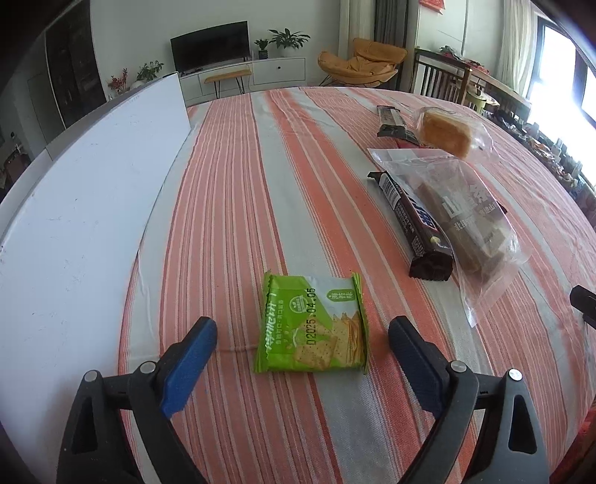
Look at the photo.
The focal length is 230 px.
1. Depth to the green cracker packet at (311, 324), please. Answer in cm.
10.6 cm
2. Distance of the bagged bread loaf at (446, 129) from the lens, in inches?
8.0 in
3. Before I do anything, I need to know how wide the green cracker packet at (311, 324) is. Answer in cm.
5.1 cm
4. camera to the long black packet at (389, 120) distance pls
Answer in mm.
243 mm
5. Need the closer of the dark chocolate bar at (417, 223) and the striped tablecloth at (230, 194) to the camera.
the dark chocolate bar
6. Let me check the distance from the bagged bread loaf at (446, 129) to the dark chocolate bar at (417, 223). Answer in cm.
17.7 cm
